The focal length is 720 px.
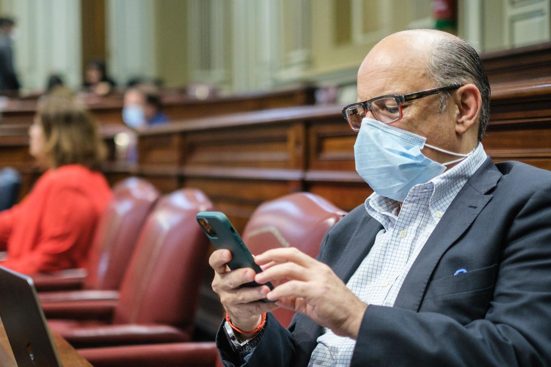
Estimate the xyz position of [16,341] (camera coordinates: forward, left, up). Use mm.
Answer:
(1008, 368, -226)

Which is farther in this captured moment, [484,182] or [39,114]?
[39,114]

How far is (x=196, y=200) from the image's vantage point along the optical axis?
90.7 inches

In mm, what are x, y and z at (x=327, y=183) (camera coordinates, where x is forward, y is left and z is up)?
(2602, -187, -1)

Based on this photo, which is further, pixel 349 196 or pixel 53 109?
pixel 53 109

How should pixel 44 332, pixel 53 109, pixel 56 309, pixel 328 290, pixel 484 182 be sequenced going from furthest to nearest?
pixel 53 109 → pixel 56 309 → pixel 484 182 → pixel 328 290 → pixel 44 332

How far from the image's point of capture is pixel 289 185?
9.58 ft

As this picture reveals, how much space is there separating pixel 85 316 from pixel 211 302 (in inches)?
61.4

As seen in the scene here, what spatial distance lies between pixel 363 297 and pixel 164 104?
23.6ft

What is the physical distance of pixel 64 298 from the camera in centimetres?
253

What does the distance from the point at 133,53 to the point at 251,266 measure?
35.4ft

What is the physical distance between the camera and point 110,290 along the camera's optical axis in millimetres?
2752

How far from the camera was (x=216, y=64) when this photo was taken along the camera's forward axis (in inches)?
450

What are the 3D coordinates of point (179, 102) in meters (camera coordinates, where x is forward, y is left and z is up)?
(8.19, 1.09, 0.93)

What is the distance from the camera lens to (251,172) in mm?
3235

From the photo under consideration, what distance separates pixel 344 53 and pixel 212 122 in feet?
15.7

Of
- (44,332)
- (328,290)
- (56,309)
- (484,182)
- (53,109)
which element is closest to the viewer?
(44,332)

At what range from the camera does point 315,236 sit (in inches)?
64.7

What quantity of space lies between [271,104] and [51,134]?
3891mm

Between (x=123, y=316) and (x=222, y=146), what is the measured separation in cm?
147

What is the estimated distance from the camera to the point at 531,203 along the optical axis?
1.11 meters

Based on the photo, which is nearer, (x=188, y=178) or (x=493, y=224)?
(x=493, y=224)

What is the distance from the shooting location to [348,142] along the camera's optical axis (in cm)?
249
